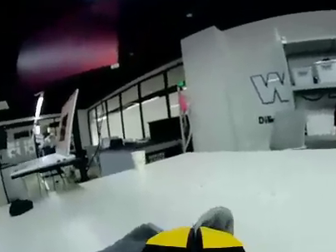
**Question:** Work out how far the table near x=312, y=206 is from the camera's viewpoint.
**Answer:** 218 mm

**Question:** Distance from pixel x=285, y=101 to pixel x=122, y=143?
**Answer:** 2783 mm

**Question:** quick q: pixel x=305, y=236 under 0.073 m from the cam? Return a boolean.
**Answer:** false

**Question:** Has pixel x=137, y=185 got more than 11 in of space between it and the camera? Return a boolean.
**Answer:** true

